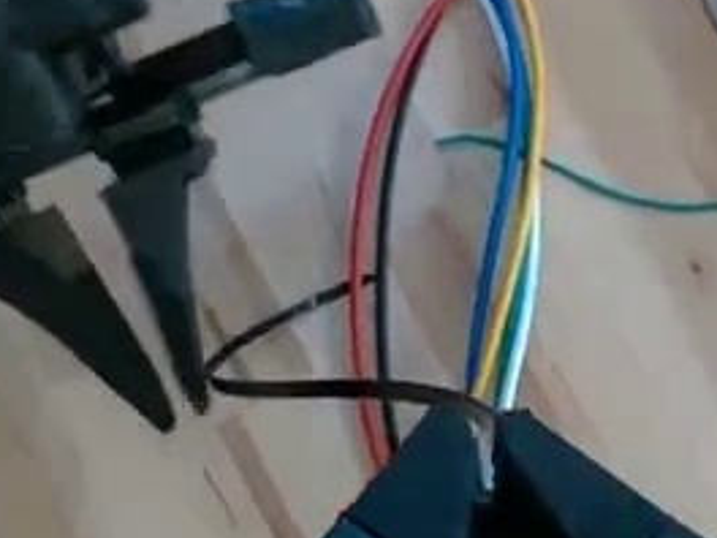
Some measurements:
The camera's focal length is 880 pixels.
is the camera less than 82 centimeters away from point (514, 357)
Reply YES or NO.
YES

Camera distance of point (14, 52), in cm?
About 17.4 centimeters

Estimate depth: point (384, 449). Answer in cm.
About 33.1 centimeters

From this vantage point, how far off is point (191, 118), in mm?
About 236 millimeters

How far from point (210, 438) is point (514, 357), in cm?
About 11.9 centimeters

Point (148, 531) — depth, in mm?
About 323 millimeters

